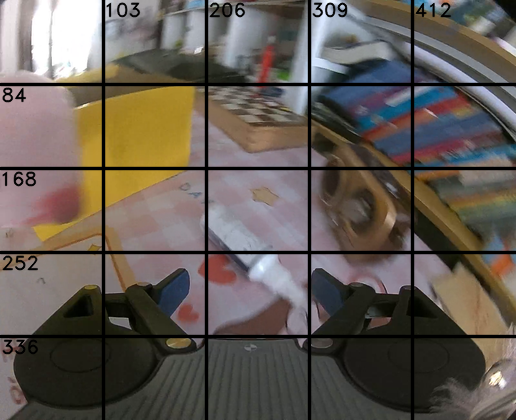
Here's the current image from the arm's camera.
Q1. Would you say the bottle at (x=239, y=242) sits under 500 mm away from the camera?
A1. Yes.

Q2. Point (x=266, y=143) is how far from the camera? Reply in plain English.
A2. It's about 381 mm away.

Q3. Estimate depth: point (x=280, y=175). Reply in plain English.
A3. Point (x=280, y=175) sits about 341 mm away.

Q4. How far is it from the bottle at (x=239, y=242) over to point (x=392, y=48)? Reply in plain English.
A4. Looks like 433 mm.

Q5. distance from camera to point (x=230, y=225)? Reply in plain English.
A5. Its depth is about 208 mm.

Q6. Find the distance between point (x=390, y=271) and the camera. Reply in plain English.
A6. Approximately 240 mm.

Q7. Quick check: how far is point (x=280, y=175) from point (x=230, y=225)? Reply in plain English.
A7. They're about 160 mm apart.

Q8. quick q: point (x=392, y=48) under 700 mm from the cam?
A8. Yes.

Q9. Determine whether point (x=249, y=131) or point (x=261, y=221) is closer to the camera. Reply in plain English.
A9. Point (x=261, y=221).

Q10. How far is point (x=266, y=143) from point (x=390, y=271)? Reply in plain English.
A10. I'd say 267 mm.

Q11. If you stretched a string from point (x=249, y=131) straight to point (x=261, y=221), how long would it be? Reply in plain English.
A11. Close to 163 mm.

